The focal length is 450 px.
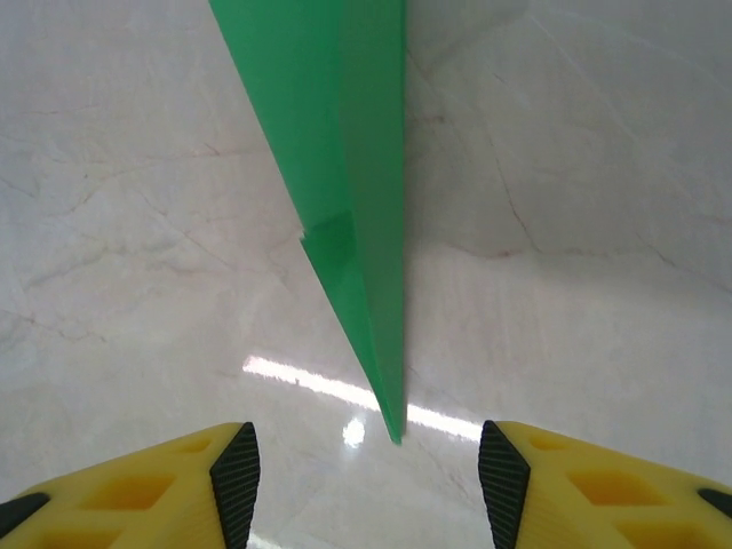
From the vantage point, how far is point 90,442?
0.24m

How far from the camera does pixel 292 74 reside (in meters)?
0.17

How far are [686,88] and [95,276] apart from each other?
25.6 centimetres

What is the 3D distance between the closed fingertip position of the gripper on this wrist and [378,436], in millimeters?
98

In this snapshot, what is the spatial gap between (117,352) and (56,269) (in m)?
0.06

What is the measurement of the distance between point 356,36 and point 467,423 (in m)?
0.15

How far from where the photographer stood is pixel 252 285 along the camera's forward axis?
195mm

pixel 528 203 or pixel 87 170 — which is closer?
pixel 528 203

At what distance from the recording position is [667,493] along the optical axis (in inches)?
2.43

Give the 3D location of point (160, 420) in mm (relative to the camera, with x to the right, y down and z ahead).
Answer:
(-99, 72, 222)

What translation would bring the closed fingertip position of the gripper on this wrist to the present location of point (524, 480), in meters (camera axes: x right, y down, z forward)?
(0.024, -0.004, -0.024)

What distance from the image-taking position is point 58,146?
220mm

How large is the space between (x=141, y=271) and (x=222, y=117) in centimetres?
8.4

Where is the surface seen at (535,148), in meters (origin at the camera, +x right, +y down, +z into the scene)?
(0.060, -0.044, 0.154)

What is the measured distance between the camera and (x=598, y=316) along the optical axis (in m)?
0.15

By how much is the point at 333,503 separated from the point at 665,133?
190 mm

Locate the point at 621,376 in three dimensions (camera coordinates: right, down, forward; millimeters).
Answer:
(90, 35, 154)

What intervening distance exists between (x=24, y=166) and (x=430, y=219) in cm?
21.1

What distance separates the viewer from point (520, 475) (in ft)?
0.23

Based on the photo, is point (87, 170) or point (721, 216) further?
point (87, 170)

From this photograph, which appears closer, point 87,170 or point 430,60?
point 430,60

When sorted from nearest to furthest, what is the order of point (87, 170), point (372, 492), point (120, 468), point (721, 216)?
point (120, 468), point (721, 216), point (372, 492), point (87, 170)

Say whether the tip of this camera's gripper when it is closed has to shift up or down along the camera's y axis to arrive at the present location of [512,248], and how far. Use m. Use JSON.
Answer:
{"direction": "up", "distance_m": 0.045}

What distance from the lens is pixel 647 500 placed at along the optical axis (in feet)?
0.20

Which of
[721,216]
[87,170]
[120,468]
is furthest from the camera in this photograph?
[87,170]

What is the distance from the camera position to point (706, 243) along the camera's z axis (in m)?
0.14

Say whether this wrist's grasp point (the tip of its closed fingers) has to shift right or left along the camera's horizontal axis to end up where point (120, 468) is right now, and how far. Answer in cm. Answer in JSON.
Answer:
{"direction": "left", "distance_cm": 4.0}
